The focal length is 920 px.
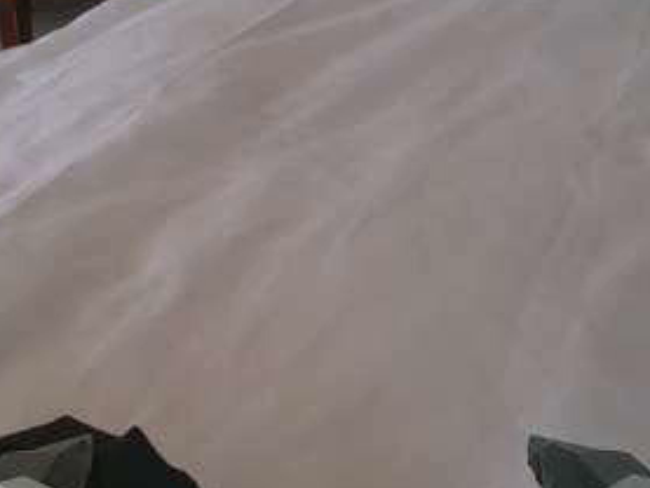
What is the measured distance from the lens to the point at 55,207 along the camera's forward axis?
543 millimetres

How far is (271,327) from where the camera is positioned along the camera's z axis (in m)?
0.421

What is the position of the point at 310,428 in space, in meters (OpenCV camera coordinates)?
(-0.006, 0.072, 0.359)

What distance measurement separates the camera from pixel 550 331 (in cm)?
39.6

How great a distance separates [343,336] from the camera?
0.408m

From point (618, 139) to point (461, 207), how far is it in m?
0.116

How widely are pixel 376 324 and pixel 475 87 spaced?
284 mm

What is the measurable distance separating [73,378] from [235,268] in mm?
104

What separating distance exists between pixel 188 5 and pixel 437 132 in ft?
1.379

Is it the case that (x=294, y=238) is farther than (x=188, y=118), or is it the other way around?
(x=188, y=118)

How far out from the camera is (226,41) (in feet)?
2.568

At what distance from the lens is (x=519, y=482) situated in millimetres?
326

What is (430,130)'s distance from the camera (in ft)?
1.931

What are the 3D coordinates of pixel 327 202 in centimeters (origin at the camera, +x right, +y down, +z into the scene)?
(0.0, -2.3, 52.1)

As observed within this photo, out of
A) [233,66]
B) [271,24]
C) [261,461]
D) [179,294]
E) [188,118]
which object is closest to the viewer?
[261,461]

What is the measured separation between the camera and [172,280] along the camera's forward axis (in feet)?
1.534

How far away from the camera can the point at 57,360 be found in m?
0.418

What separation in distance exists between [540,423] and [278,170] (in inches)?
10.57

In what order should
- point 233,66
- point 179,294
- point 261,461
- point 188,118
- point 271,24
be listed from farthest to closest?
point 271,24 → point 233,66 → point 188,118 → point 179,294 → point 261,461

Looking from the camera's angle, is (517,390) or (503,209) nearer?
(517,390)

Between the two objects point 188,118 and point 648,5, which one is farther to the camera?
point 648,5

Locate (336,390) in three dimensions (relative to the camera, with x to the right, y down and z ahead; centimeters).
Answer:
(0.4, 6.0, 37.6)

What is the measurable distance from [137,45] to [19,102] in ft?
0.405
